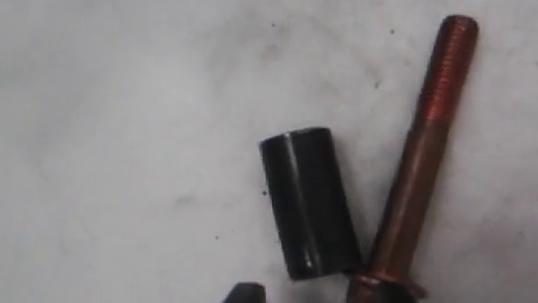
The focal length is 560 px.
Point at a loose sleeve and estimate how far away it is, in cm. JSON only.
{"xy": [312, 201], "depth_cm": 12.6}
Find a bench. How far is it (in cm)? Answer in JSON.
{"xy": [94, 60], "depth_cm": 15.1}
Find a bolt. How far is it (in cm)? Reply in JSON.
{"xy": [417, 167], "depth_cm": 12.8}
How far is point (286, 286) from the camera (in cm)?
14.0
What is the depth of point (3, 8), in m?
0.155
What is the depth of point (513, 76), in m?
0.134
